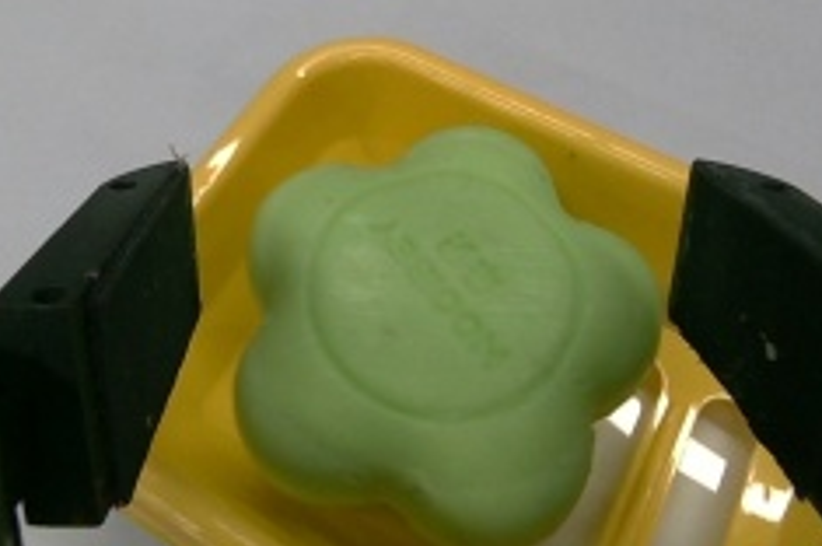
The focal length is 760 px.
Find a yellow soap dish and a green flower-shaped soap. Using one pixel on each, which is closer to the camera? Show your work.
Yellow soap dish: pixel (372, 89), depth ~ 14.8 cm
Green flower-shaped soap: pixel (442, 330), depth ~ 10.4 cm
Compare the depths: 10.4 < 14.8
Answer: green flower-shaped soap
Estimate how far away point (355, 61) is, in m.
0.14
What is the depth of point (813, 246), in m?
0.07
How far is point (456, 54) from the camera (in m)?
0.19
